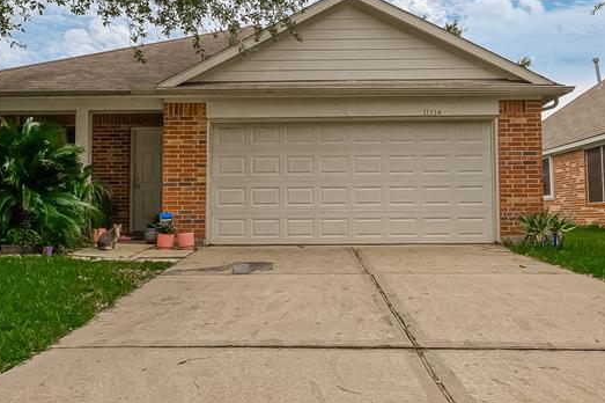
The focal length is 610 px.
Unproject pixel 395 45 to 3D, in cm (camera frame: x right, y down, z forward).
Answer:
(163, -276, 1069)

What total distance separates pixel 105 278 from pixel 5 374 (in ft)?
9.73

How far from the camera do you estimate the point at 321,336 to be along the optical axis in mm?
4396

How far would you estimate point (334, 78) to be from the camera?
1057 centimetres

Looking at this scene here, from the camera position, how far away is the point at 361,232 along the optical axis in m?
10.5

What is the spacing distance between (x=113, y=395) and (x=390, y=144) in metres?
7.92

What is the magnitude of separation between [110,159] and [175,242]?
3.30 meters

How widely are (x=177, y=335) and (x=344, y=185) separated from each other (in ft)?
20.8

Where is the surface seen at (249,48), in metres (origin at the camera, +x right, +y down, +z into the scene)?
(-0.93, -2.69, 10.56)

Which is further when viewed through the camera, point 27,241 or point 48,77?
point 48,77

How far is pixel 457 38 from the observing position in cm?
1036

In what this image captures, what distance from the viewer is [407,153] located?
10.5 metres

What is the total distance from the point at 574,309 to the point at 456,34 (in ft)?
21.4

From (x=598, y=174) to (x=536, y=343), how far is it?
50.5ft

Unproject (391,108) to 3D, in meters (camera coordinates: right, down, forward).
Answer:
(1.51, -1.60, 10.34)

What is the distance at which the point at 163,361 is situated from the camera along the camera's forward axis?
12.5ft

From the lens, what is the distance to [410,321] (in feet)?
15.8

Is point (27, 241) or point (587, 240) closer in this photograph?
point (27, 241)

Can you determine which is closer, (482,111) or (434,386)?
(434,386)

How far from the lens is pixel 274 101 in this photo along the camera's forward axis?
407 inches

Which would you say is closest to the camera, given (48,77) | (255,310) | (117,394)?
(117,394)

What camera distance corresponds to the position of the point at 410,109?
33.9 feet

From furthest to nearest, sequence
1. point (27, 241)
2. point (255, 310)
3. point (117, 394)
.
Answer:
1. point (27, 241)
2. point (255, 310)
3. point (117, 394)
